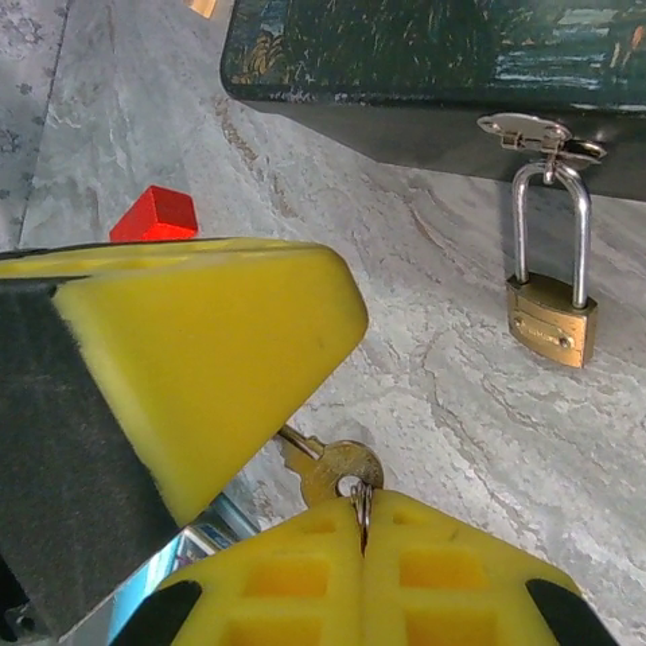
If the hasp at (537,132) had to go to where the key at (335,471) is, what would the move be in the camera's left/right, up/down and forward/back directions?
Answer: Left 45 millimetres, down 70 millimetres, back 27 millimetres
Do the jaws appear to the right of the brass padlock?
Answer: No
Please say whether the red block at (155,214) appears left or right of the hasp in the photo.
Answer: Left
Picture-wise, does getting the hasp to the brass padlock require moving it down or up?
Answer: Down
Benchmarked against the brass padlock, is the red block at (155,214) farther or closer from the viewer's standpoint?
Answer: Farther
